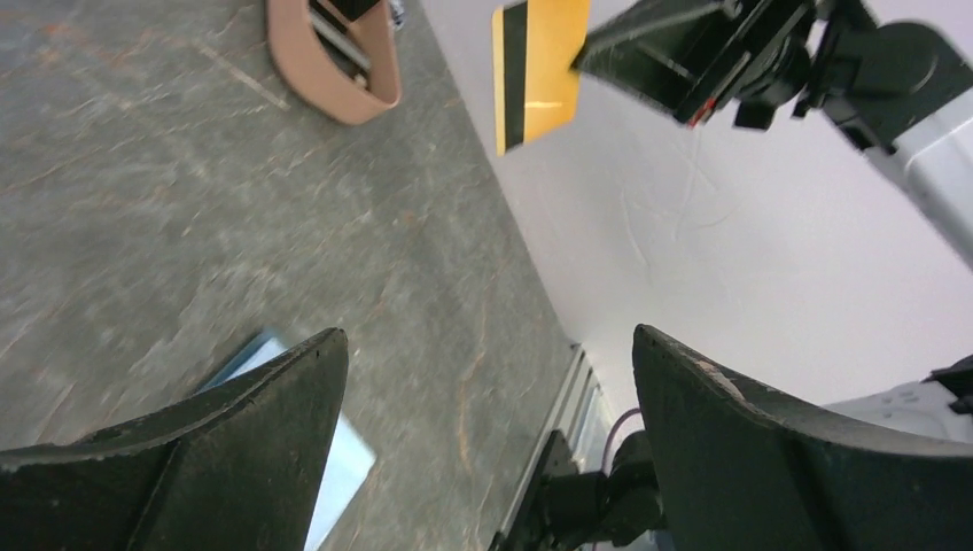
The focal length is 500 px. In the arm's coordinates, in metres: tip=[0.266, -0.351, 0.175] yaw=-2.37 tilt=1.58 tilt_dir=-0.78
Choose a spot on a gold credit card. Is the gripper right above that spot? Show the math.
Gold credit card: pixel (538, 25)
Spot straight below the gripper: (175, 452)
Offset right in the picture: about -0.013 m, ignoring height (the point only appears right of the landing spot because of the viewpoint)
Offset up in the picture: about 0.148 m
Picture right, in the arm's axes = (cos(yaw), sin(yaw)) = (cos(-2.37), sin(-2.37)) = (-0.717, -0.697)
Picture up, in the arm's axes = (-sin(yaw), cos(yaw)) = (0.697, -0.717)
Move = offset right * picture right + offset up * picture up = -0.013 * (-0.717, -0.697) + 0.148 * (0.697, -0.717) = (0.112, -0.097) m
Goal = tip + move = (0.266, -0.351) + (0.112, -0.097) = (0.378, -0.448) m
Length of the move = sqrt(0.112^2 + (-0.097)^2) = 0.148 m
Lined up (within 0.02 m)? 0.148 >= 0.02, so no
